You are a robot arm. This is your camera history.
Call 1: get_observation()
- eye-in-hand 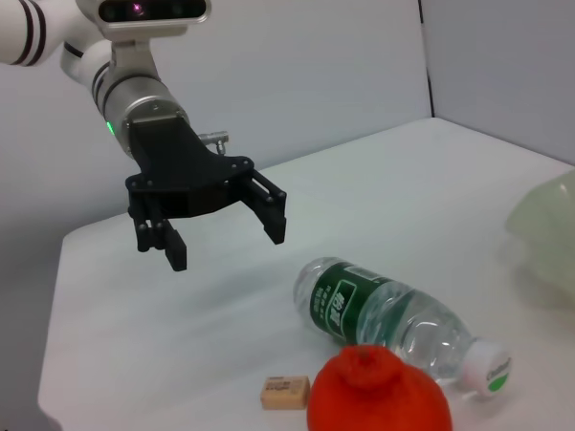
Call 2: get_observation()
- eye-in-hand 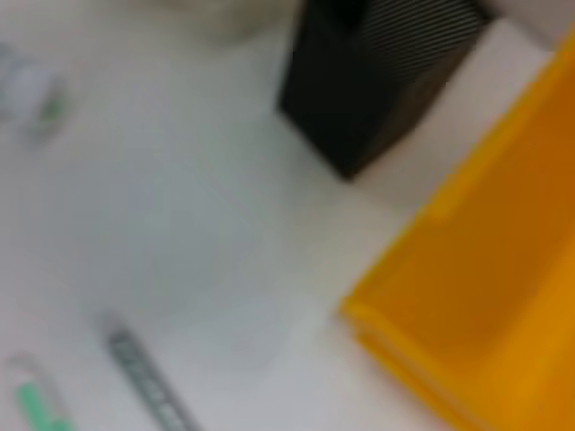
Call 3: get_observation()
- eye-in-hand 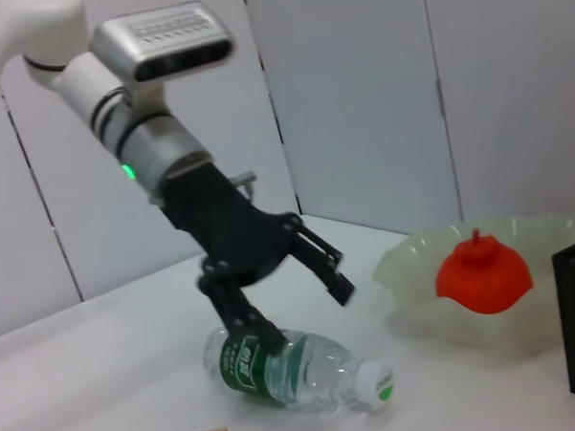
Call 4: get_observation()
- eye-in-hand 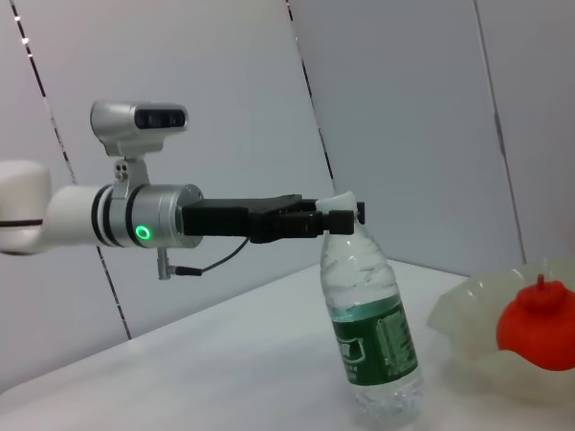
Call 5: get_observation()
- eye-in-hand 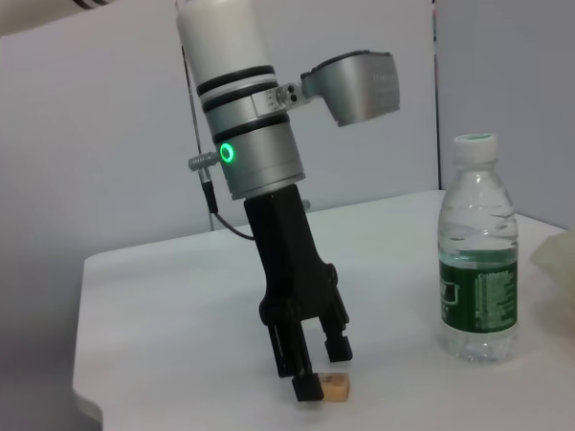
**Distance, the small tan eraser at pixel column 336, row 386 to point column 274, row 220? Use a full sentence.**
The distance of the small tan eraser at pixel column 336, row 386 from point column 274, row 220 is about 13.7 centimetres.

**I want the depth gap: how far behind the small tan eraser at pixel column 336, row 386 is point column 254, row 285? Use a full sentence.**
The offset in depth of point column 254, row 285 relative to the small tan eraser at pixel column 336, row 386 is 24.8 centimetres.

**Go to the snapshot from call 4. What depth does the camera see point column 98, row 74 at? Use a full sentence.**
Point column 98, row 74 lies at roughly 86.2 centimetres from the camera.

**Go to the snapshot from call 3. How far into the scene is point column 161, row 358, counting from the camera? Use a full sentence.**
In camera coordinates, point column 161, row 358 has a depth of 64.8 centimetres.

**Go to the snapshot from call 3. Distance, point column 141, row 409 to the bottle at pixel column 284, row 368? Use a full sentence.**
The bottle at pixel column 284, row 368 lies at a distance from point column 141, row 409 of about 17.1 centimetres.

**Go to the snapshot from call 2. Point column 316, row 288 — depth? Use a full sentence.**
The camera is separated from point column 316, row 288 by 34.6 centimetres.

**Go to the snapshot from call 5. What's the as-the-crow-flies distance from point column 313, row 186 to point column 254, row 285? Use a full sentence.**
As the crow flies, point column 313, row 186 to point column 254, row 285 is 32.2 centimetres.

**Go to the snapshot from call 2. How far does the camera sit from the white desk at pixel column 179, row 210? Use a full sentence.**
The white desk at pixel column 179, row 210 sits 35.1 centimetres from the camera.

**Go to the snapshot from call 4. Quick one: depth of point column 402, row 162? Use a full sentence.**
By my estimate, point column 402, row 162 is 82.0 centimetres from the camera.

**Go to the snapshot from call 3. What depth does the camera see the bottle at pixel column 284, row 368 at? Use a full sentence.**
The distance from the camera to the bottle at pixel column 284, row 368 is 47.1 centimetres.

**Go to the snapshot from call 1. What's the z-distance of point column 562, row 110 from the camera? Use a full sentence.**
Relative to the camera, point column 562, row 110 sits at a depth of 65.3 centimetres.

